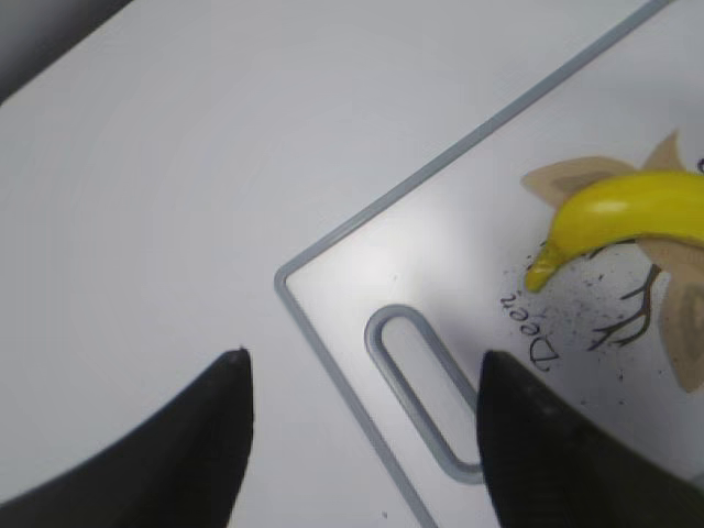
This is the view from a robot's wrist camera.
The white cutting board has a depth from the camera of three hundred seventeen millimetres.
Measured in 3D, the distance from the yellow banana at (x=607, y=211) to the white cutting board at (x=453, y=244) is eighty-three millimetres.
